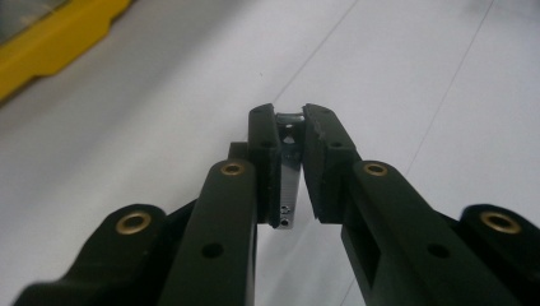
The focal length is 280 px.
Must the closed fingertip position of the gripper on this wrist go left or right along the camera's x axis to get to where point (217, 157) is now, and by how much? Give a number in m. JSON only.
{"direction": "left", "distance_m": 0.036}

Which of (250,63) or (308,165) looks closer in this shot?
(308,165)

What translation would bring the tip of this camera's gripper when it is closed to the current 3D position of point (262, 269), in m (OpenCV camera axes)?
(-0.008, 0.063, 0.031)

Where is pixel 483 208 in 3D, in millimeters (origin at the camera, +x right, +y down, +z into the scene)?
(52, 13, 66)

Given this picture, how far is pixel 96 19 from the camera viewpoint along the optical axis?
197 millimetres

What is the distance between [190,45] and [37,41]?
0.09 metres

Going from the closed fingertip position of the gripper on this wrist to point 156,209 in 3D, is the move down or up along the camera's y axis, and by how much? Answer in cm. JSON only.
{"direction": "down", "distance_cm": 1.8}

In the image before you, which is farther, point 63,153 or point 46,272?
point 63,153

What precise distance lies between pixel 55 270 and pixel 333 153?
0.15 metres

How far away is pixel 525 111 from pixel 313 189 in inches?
7.08

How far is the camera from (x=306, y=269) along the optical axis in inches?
5.47

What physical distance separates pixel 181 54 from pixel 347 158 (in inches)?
6.41

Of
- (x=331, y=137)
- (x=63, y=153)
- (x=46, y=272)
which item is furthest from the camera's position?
(x=63, y=153)

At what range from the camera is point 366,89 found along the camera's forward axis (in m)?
0.19

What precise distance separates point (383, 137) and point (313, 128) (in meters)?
0.09

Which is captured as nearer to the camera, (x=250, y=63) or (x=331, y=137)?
(x=331, y=137)

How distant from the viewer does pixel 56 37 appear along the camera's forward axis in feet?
0.59

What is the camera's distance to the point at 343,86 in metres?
0.19

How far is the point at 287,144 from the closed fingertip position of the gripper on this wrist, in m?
0.006

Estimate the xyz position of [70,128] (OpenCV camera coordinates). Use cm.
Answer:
(-12.6, -1.6, 17.4)

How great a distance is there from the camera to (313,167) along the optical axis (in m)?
0.10

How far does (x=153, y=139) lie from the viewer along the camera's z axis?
0.17m

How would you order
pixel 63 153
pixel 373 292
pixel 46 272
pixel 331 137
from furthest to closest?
1. pixel 63 153
2. pixel 46 272
3. pixel 331 137
4. pixel 373 292

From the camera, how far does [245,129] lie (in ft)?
0.57

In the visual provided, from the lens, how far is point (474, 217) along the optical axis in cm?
6.4

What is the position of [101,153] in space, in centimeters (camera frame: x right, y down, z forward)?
(-10.2, 0.0, 16.6)

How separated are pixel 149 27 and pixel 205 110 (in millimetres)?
92
